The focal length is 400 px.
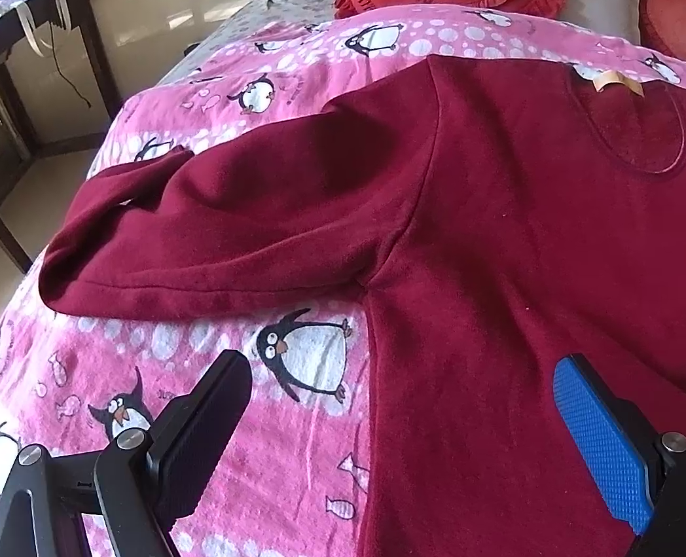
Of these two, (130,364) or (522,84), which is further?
(522,84)

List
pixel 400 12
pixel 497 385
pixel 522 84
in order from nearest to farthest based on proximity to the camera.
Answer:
pixel 497 385, pixel 522 84, pixel 400 12

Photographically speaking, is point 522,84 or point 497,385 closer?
point 497,385

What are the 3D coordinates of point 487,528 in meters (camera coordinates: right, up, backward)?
(0.059, -0.112, -0.145)

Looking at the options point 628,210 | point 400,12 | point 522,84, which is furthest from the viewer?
point 400,12

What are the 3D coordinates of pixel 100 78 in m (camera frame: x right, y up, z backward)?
(-1.077, 0.812, -1.346)

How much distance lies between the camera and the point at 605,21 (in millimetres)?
508

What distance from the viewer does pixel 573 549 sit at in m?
0.127

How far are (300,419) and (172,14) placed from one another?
4.963 ft

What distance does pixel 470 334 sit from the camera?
0.192 m

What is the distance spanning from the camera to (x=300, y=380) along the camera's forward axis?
20.9 cm

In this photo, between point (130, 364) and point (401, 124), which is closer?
point (130, 364)

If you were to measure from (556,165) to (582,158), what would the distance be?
2.1 centimetres

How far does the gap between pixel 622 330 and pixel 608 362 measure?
0.094ft

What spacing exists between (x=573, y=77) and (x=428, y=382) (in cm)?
25.8

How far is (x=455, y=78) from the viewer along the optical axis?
245 mm

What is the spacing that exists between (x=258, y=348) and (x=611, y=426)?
0.183m

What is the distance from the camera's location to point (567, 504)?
14.1cm

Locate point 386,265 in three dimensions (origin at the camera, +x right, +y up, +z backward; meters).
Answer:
(0.023, 0.007, -0.210)

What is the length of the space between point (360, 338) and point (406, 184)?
3.83 inches

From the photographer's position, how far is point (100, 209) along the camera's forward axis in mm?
245

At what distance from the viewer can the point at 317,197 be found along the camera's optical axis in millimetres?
250

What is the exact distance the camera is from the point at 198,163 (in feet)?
0.826
